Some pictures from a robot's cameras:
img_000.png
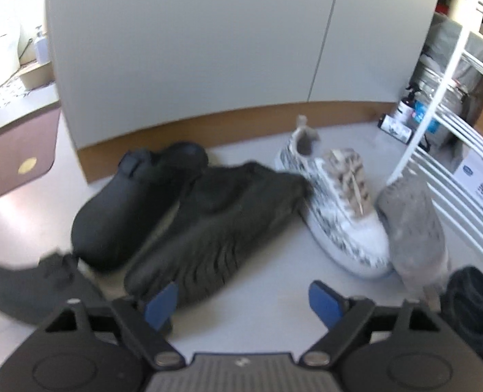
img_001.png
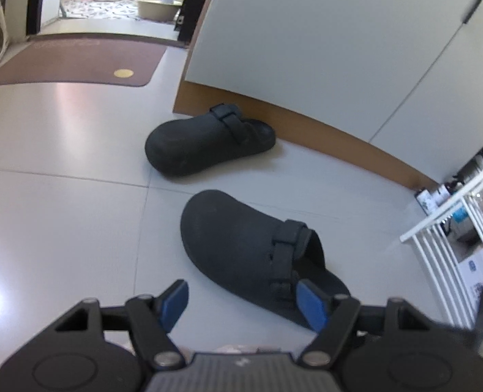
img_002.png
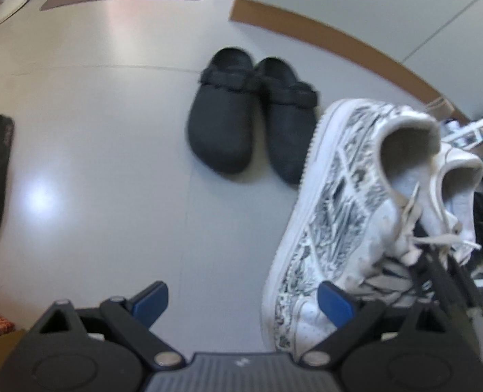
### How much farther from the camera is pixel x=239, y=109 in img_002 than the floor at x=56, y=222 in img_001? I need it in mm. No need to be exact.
111 millimeters

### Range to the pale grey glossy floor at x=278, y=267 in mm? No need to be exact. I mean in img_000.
358 millimeters

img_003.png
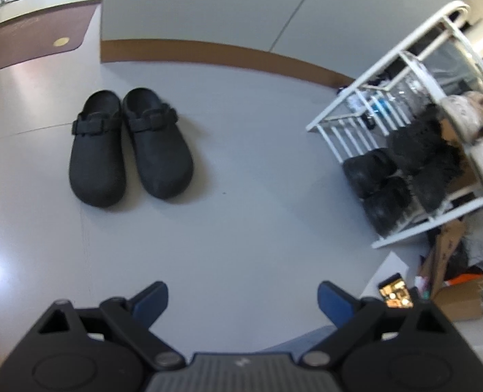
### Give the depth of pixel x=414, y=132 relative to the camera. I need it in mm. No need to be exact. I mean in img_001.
589 millimeters

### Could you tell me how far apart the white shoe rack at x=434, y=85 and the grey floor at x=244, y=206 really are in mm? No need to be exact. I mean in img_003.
641 millimeters

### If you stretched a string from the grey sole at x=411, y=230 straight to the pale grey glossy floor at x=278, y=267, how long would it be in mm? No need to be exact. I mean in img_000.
211 millimeters

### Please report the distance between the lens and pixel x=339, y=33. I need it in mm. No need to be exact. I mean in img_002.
555 millimeters

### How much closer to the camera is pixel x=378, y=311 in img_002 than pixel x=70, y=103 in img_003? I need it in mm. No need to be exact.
428 millimeters

